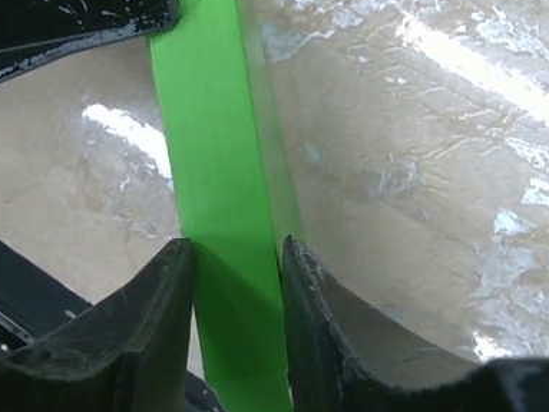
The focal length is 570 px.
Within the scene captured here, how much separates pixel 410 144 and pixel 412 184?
15 mm

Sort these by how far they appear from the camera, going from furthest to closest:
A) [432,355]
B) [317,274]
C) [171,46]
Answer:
[171,46]
[317,274]
[432,355]

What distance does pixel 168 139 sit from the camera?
0.476ft

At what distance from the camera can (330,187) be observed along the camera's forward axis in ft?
0.736

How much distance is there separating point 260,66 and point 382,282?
10.2 centimetres

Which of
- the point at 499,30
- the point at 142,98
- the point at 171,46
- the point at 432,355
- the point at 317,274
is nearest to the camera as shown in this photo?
the point at 432,355

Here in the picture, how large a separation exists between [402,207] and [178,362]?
0.136 meters

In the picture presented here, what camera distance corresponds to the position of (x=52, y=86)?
0.790ft

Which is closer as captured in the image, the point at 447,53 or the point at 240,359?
the point at 240,359

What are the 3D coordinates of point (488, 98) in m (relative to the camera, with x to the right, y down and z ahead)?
(0.078, -0.039, 0.209)

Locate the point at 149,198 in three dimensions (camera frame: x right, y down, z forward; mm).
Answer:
(-54, -3, 239)

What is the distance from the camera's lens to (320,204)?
0.226 meters

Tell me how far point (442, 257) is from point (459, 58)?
0.246 feet

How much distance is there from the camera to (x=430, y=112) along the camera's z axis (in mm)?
213

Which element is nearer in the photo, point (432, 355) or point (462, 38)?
point (432, 355)

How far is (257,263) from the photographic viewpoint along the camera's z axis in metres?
0.148

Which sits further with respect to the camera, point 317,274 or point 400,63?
point 400,63

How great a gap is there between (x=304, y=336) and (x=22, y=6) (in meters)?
0.098

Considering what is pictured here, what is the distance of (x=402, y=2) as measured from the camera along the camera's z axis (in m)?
0.210

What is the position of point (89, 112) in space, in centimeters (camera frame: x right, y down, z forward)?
(-8.0, -4.0, 23.9)

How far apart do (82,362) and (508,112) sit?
0.184 m

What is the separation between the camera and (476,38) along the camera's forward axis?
207 mm

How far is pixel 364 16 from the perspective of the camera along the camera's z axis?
8.38 inches
